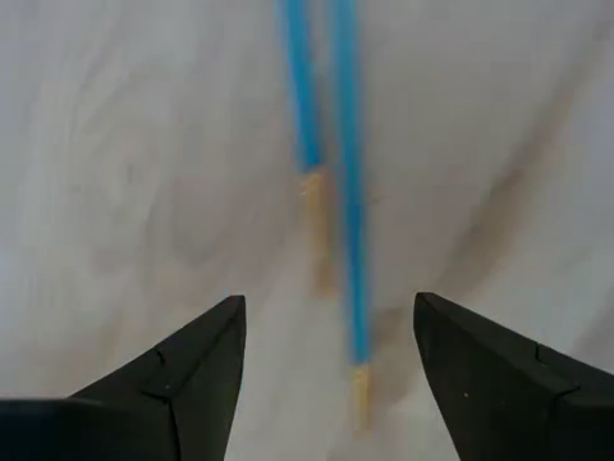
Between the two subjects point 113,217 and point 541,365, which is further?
point 113,217

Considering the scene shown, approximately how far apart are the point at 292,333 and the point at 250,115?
0.264 feet

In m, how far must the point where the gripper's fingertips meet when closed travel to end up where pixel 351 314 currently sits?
0.043

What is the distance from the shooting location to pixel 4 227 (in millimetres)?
158

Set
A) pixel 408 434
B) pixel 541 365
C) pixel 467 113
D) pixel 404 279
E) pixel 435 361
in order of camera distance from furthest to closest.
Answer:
pixel 408 434
pixel 404 279
pixel 467 113
pixel 435 361
pixel 541 365

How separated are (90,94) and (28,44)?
0.083 ft

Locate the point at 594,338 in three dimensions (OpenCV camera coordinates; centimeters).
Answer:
(9.6, 3.6, 14.2)

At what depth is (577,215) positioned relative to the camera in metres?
0.129

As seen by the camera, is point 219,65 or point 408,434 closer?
point 219,65

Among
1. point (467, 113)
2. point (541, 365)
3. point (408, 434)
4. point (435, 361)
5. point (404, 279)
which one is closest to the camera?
point (541, 365)

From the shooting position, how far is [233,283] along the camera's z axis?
0.501ft

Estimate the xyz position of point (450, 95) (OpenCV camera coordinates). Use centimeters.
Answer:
(4.2, -3.9, 12.2)

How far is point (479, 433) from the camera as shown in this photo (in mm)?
78

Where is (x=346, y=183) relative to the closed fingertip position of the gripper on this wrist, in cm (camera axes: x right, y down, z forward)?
(0.7, -3.5, 2.4)

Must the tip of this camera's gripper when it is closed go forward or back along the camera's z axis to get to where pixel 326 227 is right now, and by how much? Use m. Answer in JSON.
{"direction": "forward", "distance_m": 0.031}

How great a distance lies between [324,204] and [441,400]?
6.9 centimetres

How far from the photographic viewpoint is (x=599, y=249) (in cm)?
13.2

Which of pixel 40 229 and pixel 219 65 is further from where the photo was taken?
pixel 40 229

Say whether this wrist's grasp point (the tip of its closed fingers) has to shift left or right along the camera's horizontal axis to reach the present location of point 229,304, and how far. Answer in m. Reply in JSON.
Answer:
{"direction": "left", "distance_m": 0.024}

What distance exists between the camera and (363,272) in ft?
0.473

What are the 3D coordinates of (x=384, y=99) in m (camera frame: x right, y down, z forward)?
(0.023, -0.039, 0.124)

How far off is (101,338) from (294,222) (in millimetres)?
100

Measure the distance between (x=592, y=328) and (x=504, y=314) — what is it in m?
0.028

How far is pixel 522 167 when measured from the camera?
126mm

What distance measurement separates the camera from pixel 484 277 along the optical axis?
13.9cm

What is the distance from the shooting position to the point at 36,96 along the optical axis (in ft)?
0.452
